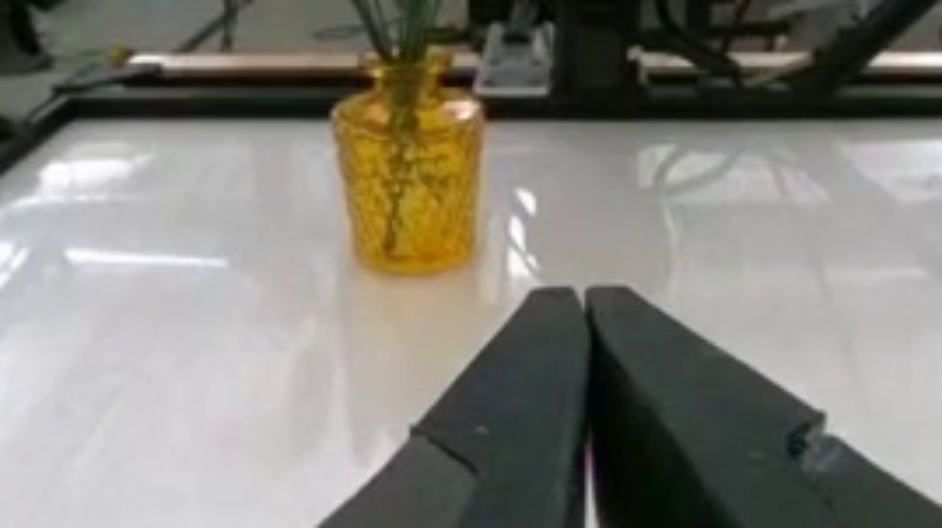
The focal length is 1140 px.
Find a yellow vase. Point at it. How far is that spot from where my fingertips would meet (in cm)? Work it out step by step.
Where the fingertips would meet: pixel (583, 360), depth ≈ 11.0 cm
Yellow vase: pixel (411, 127), depth ≈ 52.4 cm
Ahead = object depth - fingertip depth = 52.4 - 11.0 = 41.4 cm
Right of the fingertips ≈ -4.1 cm
Down from the fingertips ≈ -3.5 cm
Distance = sqrt(ahead^2 + right^2 + down^2) = sqrt(41.4^2 + (-4.1)^2 + (-3.5)^2) = 41.7 cm
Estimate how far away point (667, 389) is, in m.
0.08
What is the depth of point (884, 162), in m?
0.66
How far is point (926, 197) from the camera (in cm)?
61.7
